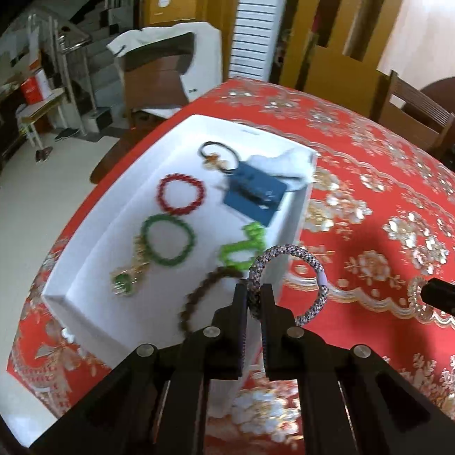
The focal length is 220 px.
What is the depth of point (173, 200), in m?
0.24
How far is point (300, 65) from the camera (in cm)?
78.0
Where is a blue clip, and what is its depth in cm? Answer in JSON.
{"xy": [255, 193], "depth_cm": 21.7}
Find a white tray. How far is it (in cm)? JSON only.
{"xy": [109, 324], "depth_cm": 16.2}
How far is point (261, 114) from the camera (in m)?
0.40
